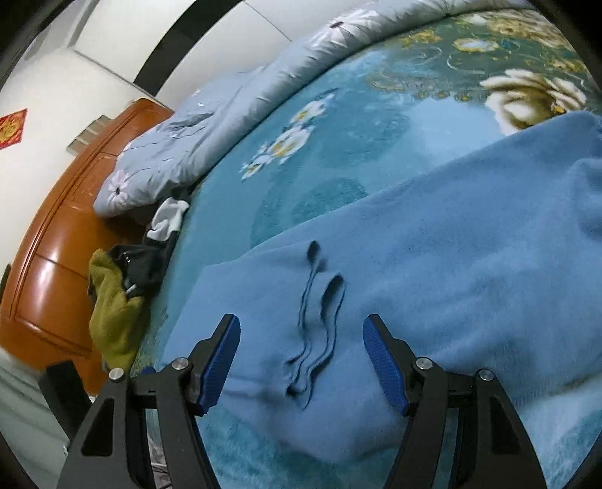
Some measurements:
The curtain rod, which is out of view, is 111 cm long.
Q: If I'm looking through this camera, how far away is the pale grey-blue quilt seen at (211, 124) in inches? Round it. Tell me briefly.
A: It's roughly 24 in from the lens.
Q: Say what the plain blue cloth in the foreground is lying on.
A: The plain blue cloth is lying on a bed covered with a teal floral sheet.
Q: Depth to the surface at (316, 412), please. (in inches) Round it. Tell me briefly.
A: Close to 4 in.
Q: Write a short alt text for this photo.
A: A two-fingered black gripper with blue pads reaches toward a soft blue cloth on a bed with floral bedding.
Q: Report the depth value at the surface at (380, 219). (in inches) Round it. Tell me briefly.
A: 6 in.
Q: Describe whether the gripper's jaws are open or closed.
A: The gripper's jaws are open, with a wide gap between the two blue-padded fingers.
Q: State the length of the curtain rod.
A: The curtain rod is 111 cm long.
